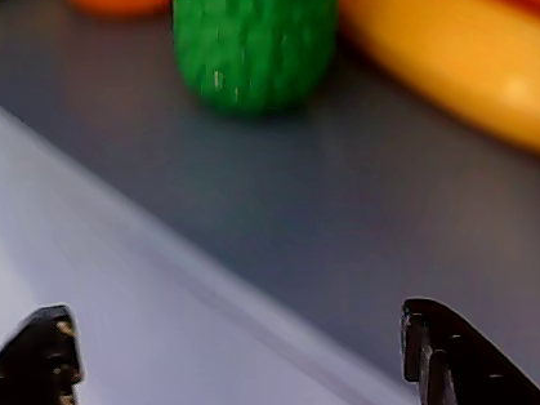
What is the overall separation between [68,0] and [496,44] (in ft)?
0.475

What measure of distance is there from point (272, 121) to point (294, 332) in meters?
0.067

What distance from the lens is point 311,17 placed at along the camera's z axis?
0.195m

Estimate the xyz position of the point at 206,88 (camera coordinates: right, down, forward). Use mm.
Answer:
(-15, -28, 205)

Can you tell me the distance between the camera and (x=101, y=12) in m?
0.257

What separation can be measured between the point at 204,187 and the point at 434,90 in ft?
0.201

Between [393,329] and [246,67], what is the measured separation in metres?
0.071

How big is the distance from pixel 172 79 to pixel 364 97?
0.053 m

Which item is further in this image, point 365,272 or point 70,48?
point 70,48

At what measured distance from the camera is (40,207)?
0.238 m

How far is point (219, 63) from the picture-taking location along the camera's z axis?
0.648ft

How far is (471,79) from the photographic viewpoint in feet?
0.642

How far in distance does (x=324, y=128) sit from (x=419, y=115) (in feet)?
0.084

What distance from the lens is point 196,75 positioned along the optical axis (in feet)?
0.671

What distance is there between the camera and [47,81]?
0.771ft

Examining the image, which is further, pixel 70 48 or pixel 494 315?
pixel 70 48

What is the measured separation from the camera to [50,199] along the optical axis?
229 millimetres

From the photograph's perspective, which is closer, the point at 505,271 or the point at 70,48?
the point at 505,271

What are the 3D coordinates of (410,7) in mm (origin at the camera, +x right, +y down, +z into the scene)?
(35, -49, 208)

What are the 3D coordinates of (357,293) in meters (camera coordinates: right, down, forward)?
(0.018, 0.018, 0.171)

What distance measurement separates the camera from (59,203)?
22.6cm
